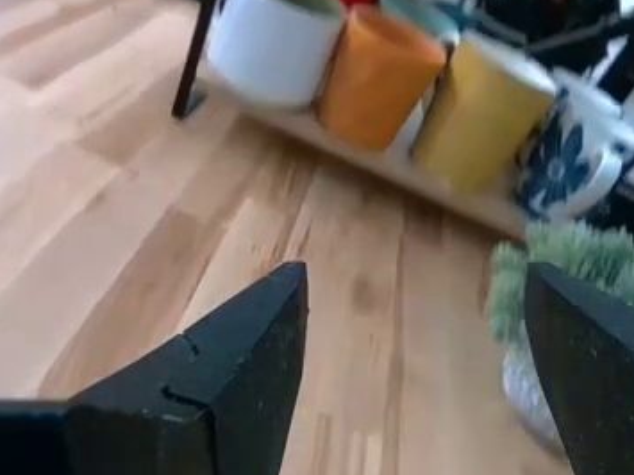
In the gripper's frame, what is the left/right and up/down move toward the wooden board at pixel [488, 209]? 0.095 m to the right, 0.142 m down.
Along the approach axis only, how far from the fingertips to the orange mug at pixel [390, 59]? 0.362 m.
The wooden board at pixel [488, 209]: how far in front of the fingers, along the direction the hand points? 0.393 m.
